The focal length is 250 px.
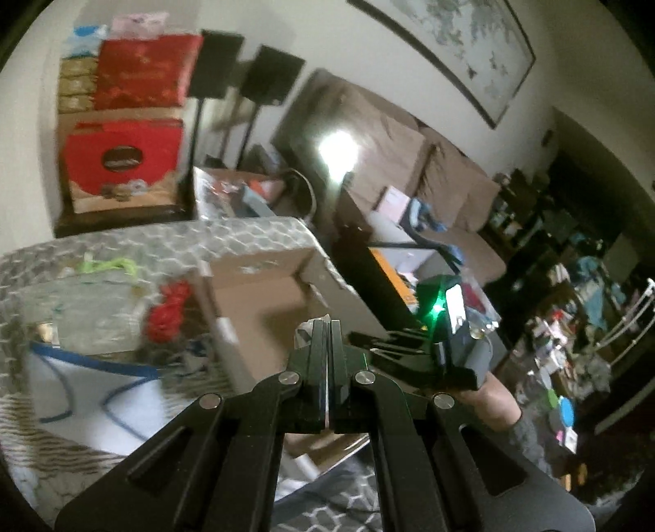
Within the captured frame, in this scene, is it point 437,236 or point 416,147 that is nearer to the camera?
point 416,147

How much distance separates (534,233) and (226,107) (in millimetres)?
3894

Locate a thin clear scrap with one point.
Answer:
(303, 333)

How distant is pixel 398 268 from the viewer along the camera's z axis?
60.3 cm

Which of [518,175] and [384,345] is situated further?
[518,175]

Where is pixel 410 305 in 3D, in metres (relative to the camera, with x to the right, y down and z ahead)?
(0.140, 0.067, 0.395)

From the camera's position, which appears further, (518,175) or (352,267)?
(518,175)

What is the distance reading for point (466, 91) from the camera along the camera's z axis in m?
1.23

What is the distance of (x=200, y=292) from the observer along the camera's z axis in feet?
0.81

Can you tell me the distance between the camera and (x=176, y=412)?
18.8 centimetres

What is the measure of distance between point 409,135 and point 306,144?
54.7 cm

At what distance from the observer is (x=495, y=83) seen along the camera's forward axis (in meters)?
1.23

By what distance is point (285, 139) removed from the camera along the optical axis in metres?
1.05

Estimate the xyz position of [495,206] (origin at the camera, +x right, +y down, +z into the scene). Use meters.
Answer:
(1.688, -0.576, 2.051)

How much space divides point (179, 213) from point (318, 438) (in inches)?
26.23

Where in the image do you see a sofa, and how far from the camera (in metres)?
(409, 163), 1.146 metres

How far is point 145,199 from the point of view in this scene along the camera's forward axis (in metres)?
0.56

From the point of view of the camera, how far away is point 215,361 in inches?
9.76

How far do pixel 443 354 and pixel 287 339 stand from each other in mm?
185
